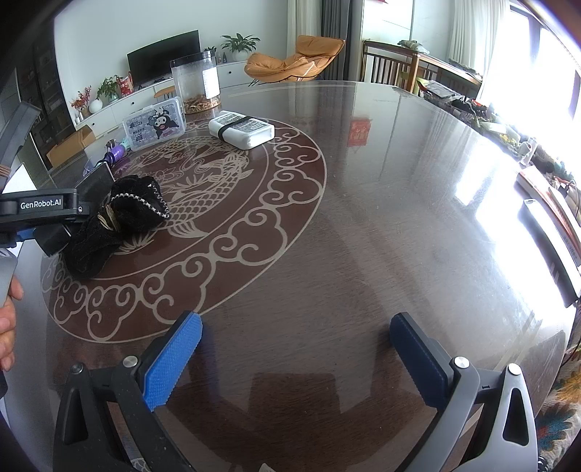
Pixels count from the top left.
Which of the two, the point at (393, 212) or the point at (169, 183), is further from the camera? Answer: the point at (169, 183)
What is the distance between the camera and the point at (285, 122)? Report lengths in millimeters. Answer: approximately 275 millimeters
Would the point at (251, 233) be farther from the viewpoint than the point at (438, 130)? Answer: no
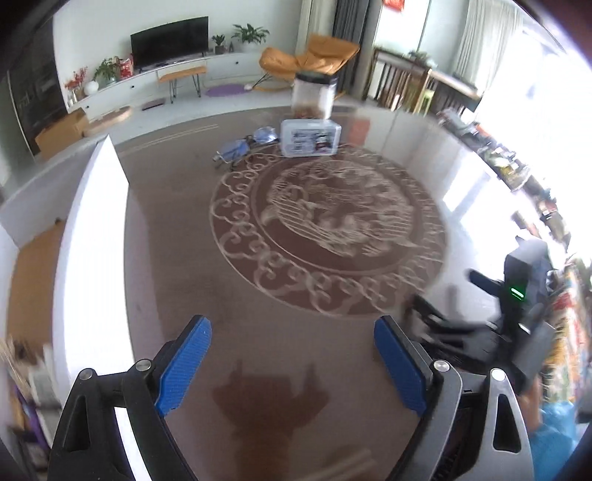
Which of the two, the point at (316, 131) or the point at (233, 74), is further from the camera? Answer: the point at (233, 74)
What is the distance between the camera and the point at (238, 91)? Report lengths in millimeters. Answer: approximately 1887 millimeters
Would the point at (226, 265) be farther from the viewpoint than the point at (413, 167)? Answer: no
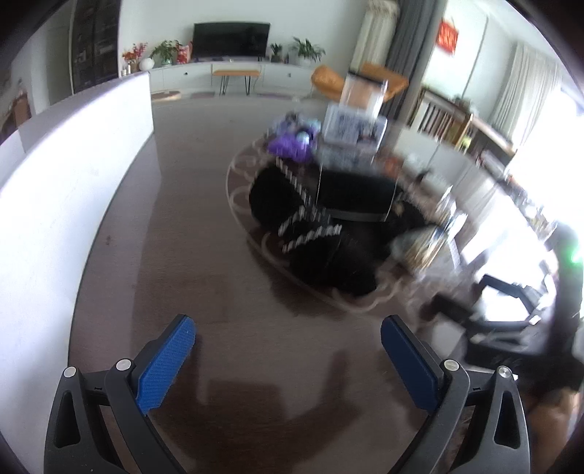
Which of the two, the point at (370, 211) or the point at (182, 315), is further from the camera? Answer: the point at (370, 211)
What is the distance between the camera and the point at (355, 325)? Report lengths in millimeters. Answer: approximately 142 millimeters
Would the point at (161, 158) be farther from the viewpoint than the point at (340, 272)? Answer: yes
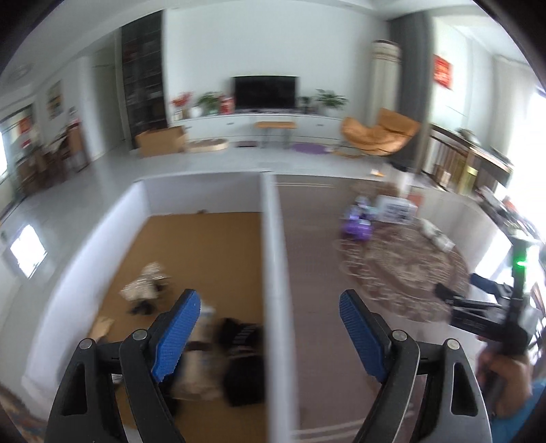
Which of the two, the point at (167, 275) or the point at (108, 105), is further from the camera? Answer: the point at (108, 105)
What is the distance between the camera and the point at (174, 263)? Report lengths in millimeters. Answer: approximately 366 millimeters
Would the point at (264, 312) be farther from the viewpoint than the point at (182, 167)? Answer: no
